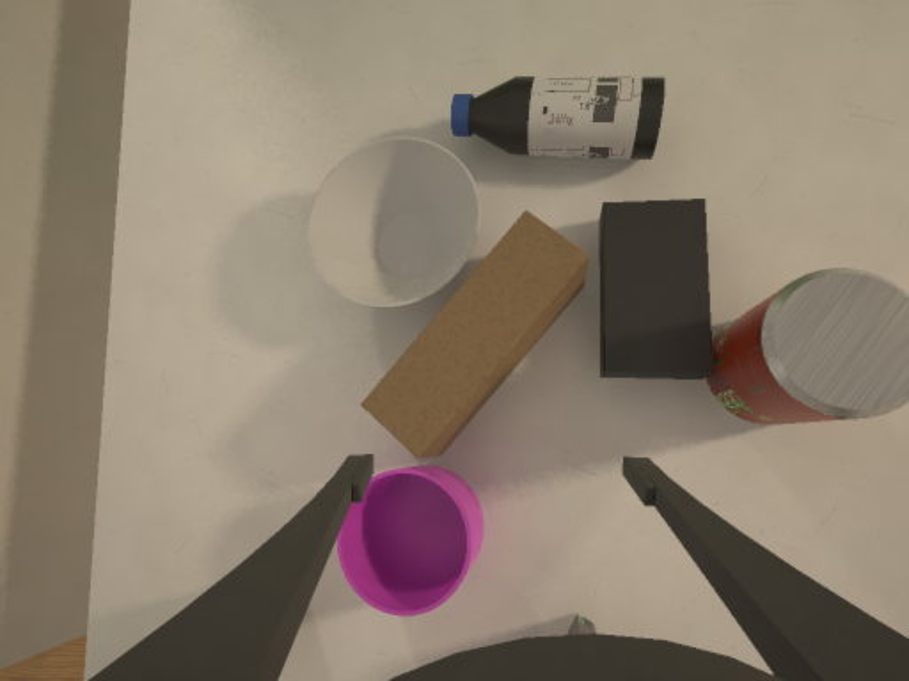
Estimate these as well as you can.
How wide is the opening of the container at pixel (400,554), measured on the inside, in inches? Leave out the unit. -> 3.1
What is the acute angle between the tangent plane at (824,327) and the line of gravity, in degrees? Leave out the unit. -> 90
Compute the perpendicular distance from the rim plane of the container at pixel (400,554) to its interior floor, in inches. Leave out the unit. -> 2.2
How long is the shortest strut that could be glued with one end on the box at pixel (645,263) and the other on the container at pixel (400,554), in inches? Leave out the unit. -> 4.8
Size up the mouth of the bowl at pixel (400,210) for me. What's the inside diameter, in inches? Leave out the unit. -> 4.9
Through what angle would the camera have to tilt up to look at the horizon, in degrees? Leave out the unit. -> 75
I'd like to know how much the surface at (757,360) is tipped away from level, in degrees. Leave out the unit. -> 89
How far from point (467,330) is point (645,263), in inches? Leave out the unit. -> 5.2
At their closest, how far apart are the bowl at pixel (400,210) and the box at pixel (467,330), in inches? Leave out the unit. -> 0.5
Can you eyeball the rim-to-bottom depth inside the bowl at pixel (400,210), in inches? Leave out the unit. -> 1.9
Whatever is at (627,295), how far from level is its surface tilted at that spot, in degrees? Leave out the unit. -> 0
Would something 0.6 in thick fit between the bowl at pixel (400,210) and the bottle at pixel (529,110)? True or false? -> true
